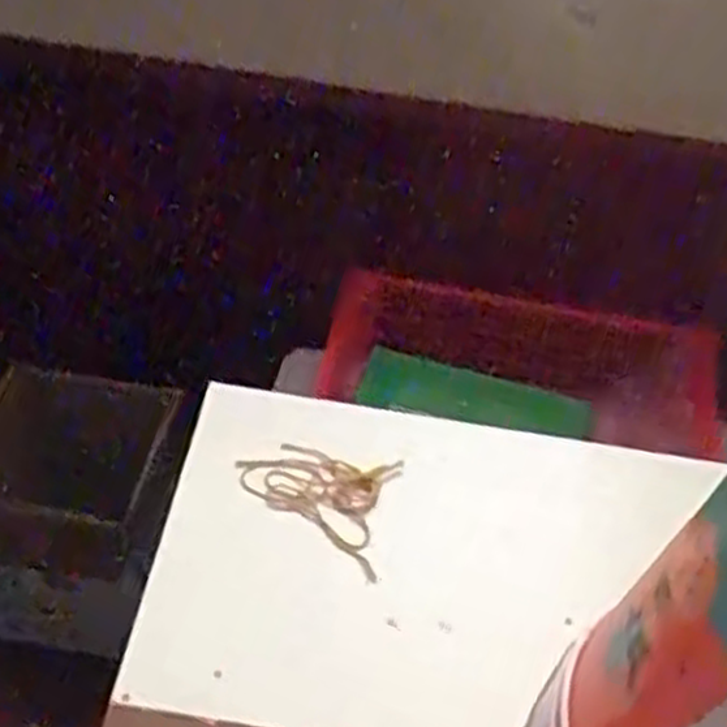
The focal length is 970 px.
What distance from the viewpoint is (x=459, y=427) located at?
2.498 ft

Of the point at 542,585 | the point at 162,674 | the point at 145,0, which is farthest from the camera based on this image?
the point at 145,0

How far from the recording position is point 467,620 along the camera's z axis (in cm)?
61.7

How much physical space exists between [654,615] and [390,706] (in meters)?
0.279

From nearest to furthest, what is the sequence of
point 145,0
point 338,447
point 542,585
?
1. point 542,585
2. point 338,447
3. point 145,0

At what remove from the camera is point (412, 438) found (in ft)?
2.465

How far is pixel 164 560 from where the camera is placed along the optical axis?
630 mm

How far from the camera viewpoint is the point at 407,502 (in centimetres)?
69.5

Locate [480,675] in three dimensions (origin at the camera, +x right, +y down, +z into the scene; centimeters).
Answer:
(7.3, 19.6, 58.9)

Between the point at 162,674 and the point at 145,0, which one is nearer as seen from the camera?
the point at 162,674

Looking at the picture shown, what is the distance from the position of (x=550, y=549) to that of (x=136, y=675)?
28.8cm

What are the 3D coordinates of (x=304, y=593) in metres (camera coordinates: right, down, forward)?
(-0.039, 0.152, 0.624)

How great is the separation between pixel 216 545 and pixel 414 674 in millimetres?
161

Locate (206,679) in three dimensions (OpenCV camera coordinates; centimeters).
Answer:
(-9.6, 19.4, 57.0)

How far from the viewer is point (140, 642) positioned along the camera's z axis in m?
0.583

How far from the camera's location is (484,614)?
619mm

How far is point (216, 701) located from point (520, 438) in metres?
0.325

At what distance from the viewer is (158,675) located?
0.566m

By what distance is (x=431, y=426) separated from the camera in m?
0.764

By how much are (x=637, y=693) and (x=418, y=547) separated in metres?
0.329

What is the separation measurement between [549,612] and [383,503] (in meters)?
0.143

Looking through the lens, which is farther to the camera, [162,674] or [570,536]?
[570,536]
